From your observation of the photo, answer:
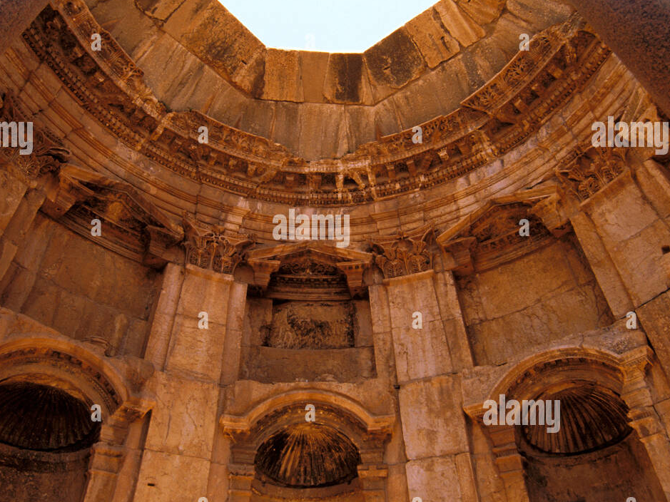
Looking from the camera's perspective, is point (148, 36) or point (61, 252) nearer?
point (61, 252)

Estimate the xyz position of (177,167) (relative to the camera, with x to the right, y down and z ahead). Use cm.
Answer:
(-318, -167, 1068)

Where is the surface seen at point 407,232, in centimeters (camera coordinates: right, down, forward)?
(138, -36, 1045)

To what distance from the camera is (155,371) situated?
8.05 metres

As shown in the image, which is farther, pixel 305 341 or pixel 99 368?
pixel 305 341

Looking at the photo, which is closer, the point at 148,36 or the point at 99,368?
the point at 99,368

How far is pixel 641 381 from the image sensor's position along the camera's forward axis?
22.9 ft

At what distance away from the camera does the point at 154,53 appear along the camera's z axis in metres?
11.8

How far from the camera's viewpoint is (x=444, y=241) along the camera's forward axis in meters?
9.91

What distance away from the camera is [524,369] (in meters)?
7.96

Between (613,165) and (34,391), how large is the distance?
9.41 metres

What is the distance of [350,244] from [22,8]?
827cm

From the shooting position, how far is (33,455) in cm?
753

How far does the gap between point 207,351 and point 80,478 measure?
8.37 ft

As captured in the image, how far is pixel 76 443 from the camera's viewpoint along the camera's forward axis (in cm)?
778

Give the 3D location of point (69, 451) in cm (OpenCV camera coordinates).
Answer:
(-393, 296, 770)

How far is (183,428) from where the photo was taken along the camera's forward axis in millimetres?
7795

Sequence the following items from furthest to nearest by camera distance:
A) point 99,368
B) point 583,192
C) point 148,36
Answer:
point 148,36 → point 583,192 → point 99,368

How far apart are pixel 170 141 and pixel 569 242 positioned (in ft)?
25.3

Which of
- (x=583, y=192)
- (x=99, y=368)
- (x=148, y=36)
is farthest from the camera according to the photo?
(x=148, y=36)

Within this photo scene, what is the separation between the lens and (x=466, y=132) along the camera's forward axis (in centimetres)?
1080

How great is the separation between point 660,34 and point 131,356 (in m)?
7.52

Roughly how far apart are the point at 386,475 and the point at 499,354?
110 inches
